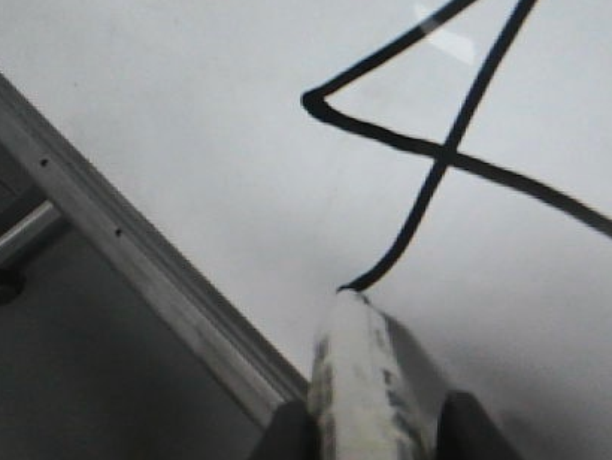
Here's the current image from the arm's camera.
What's the camera's distance to the spot at pixel (106, 9)? It's roughly 21.0 cm from the lens.
What's the camera's distance to the spot at pixel (370, 202)? It's roughly 15.6 cm from the lens.
What's the camera's distance to the spot at pixel (251, 257)? It's roughly 18.3 cm from the lens.
What's the camera's distance to the spot at pixel (123, 166)? It's roughly 21.4 cm from the lens.
What's the camera's distance to the spot at pixel (305, 115)? It's roughly 16.6 cm from the lens.
What's the camera's distance to the spot at pixel (553, 88)? It's roughly 12.5 cm from the lens.
